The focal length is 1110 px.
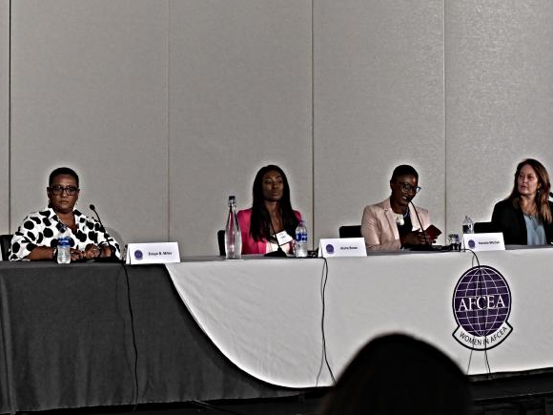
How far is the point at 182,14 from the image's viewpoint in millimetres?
6719

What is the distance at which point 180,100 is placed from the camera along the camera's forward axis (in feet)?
22.0

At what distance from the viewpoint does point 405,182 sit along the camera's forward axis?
17.4 feet

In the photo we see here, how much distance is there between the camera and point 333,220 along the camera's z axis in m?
7.21

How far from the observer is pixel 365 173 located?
727 cm

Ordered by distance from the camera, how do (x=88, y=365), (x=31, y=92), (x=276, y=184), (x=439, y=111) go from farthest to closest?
(x=439, y=111) → (x=31, y=92) → (x=276, y=184) → (x=88, y=365)

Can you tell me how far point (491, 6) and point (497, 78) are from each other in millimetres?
508

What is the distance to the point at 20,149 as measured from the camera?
20.7ft

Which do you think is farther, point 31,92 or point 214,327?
point 31,92

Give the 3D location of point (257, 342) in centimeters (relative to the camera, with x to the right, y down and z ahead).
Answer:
(-7, 52, 424)

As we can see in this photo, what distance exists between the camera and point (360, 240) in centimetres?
446

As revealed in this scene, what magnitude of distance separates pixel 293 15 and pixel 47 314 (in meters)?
3.63

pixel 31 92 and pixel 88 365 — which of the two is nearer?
pixel 88 365

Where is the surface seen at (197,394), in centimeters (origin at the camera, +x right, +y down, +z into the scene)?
(-29, 70, 416)

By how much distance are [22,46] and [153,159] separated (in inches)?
39.3

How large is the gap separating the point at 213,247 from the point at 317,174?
2.79 ft

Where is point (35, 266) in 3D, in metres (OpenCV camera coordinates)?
(-0.85, 0.21, 3.96)

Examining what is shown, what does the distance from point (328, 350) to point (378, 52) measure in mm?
3370

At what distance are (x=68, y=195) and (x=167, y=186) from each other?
2.11 m

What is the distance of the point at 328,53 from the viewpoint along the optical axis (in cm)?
715

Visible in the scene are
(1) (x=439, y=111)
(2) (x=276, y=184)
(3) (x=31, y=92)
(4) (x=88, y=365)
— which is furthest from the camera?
(1) (x=439, y=111)

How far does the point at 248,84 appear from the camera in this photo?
6.92m

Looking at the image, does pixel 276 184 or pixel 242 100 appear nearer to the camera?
pixel 276 184
